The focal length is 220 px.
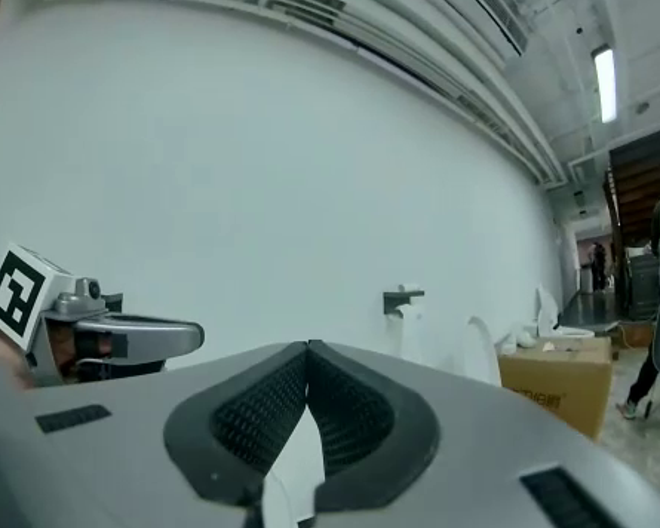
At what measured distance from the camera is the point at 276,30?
805 mm

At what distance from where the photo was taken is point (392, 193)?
3.426 ft

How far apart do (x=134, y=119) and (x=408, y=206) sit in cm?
124.5

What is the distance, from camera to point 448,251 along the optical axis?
4.032 ft

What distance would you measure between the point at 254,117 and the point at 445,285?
1.24 meters

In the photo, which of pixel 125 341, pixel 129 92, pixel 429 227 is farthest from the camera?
pixel 429 227

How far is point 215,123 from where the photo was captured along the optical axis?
660 millimetres

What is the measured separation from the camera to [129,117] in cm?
50.2

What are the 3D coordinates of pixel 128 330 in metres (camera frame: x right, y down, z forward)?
(-0.149, 0.055, 0.131)

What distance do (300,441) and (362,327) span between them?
0.49 m

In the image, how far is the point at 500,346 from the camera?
1.33 m

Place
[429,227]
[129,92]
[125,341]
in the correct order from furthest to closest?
[429,227], [129,92], [125,341]

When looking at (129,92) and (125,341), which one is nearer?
(125,341)

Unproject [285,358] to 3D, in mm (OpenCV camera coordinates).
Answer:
(-20, 44, 100)

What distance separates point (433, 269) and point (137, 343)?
1.22 m

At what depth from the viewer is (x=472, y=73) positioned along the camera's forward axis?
1090mm

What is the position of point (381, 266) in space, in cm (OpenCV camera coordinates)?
(22.4, 1.2, 96.8)

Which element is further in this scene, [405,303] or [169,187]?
[405,303]

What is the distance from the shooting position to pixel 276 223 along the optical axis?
755 millimetres

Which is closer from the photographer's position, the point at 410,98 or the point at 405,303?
the point at 405,303

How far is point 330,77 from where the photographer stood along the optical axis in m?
0.94

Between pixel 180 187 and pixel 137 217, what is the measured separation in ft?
0.54

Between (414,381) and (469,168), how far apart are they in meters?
1.94
